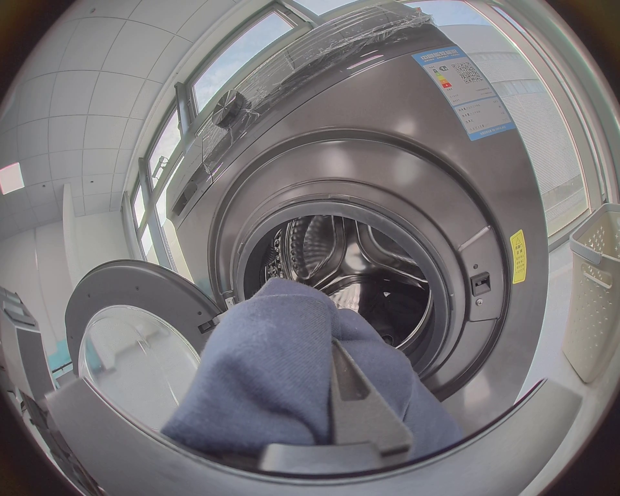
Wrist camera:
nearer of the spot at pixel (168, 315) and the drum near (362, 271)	the spot at pixel (168, 315)
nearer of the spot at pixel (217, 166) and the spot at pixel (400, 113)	the spot at pixel (400, 113)
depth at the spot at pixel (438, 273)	5.7 inches
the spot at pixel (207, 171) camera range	9.3 inches
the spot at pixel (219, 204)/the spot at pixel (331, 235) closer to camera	the spot at pixel (219, 204)
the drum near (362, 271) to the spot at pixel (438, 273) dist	12.9 inches
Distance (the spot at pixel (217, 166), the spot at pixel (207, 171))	1.0 inches
